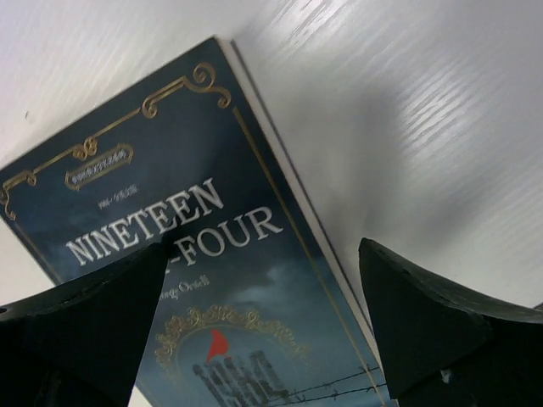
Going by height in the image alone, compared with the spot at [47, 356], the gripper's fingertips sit higher.
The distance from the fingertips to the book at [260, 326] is 1.6 in.
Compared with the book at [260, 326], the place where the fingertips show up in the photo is higher.
